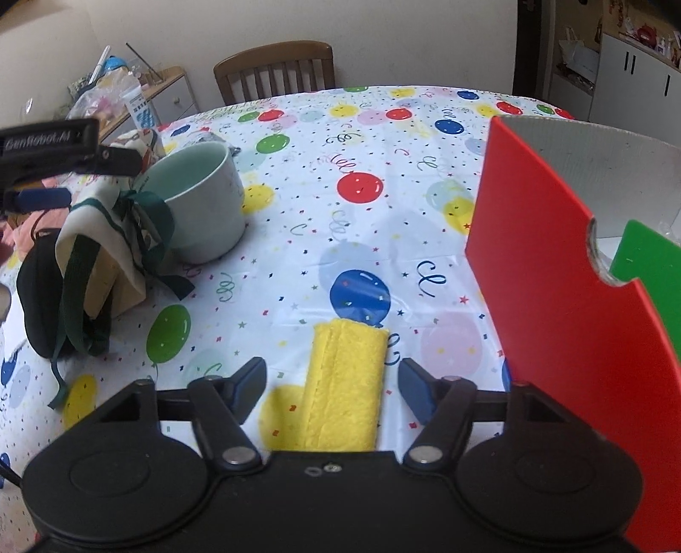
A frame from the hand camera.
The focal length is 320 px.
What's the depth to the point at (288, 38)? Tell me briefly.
I'd say 84.2 cm.
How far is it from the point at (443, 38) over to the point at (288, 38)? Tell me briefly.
approx 54.9 cm
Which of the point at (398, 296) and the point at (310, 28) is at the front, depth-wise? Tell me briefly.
The point at (398, 296), by the look of it.
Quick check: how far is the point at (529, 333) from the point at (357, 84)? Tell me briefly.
It's about 116.2 cm.
